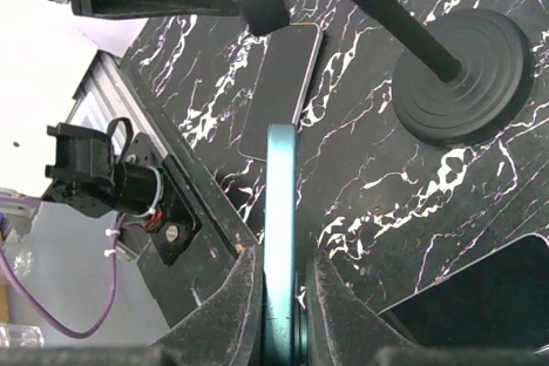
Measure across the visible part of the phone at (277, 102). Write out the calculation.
Physical size ≈ 14.6 cm
Edge pixels: (261, 159), (300, 24)
Size in pixels = sqrt((300 - 261)^2 + (159 - 24)^2) = 141 px
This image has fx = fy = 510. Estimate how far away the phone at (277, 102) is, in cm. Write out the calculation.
Depth = focal length * physical size / size in pixels = 510 * 14.6 / 141 = 52.8 cm
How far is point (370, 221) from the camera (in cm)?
43.3
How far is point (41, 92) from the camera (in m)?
0.811
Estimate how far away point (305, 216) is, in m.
0.480
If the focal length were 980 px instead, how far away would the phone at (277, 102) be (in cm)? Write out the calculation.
Depth = focal length * physical size / size in pixels = 980 * 14.6 / 141 = 101.5 cm
